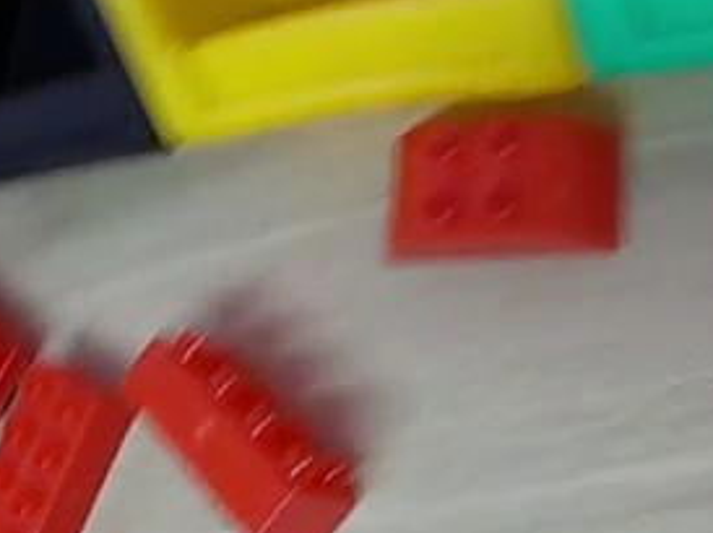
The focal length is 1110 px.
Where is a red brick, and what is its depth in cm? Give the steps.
Pixel: (503, 183)
Edges: (391, 183), (622, 172)
Size in the image = sqrt((622 - 391)^2 + (183 - 172)^2) = 231 px
True size: about 6.0 cm
Depth = focal length * true size / size in the image = 1110 * 6.0 / 231 = 28.8 cm
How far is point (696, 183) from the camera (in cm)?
26.2
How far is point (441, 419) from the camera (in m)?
0.281
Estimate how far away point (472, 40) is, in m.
0.257
